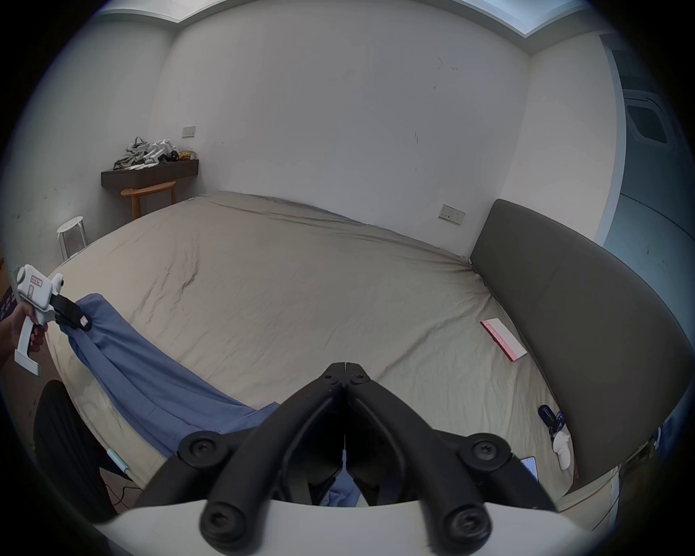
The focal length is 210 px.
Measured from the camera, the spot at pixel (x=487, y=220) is 45 in away.
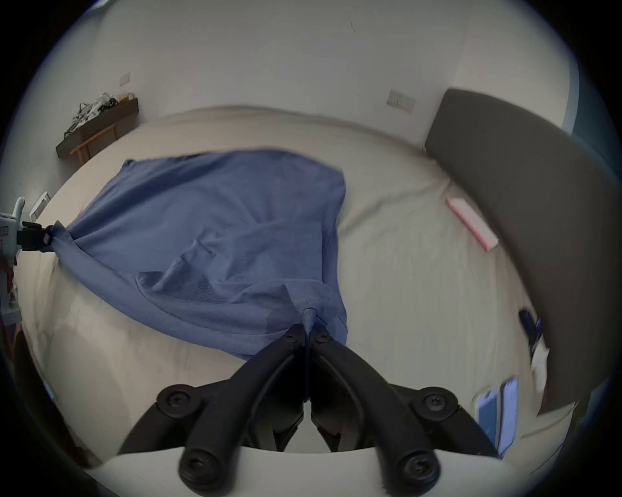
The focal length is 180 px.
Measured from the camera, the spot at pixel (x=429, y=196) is 18 in away.
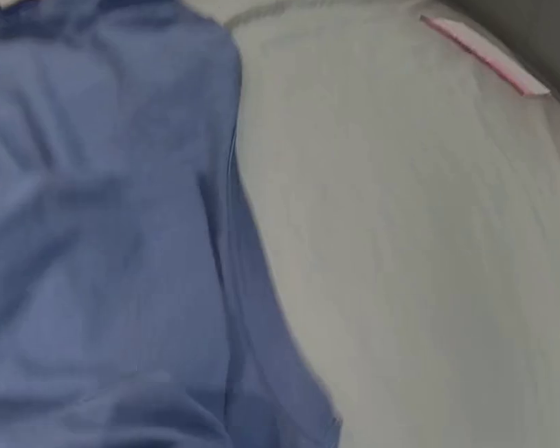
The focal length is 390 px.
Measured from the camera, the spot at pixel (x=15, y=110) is 8 in away.
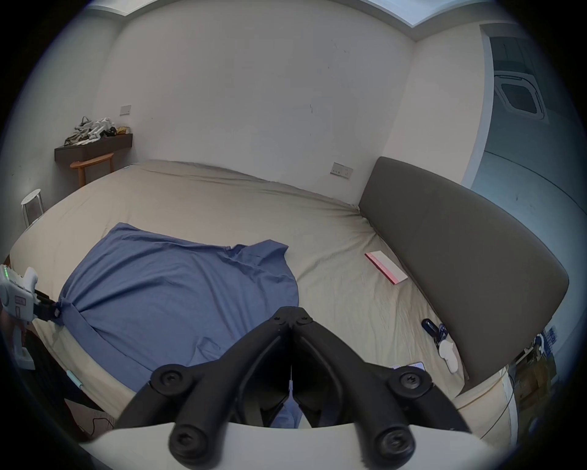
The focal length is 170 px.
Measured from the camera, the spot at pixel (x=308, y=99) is 41 in away.
